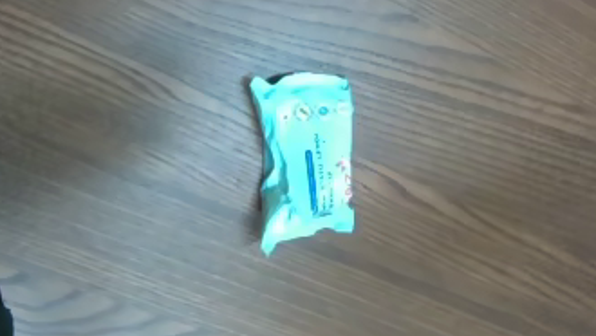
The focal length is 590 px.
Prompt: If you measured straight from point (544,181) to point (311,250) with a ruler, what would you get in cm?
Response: 22 cm

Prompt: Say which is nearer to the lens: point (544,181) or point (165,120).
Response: point (165,120)

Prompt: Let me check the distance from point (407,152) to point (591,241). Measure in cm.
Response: 20 cm

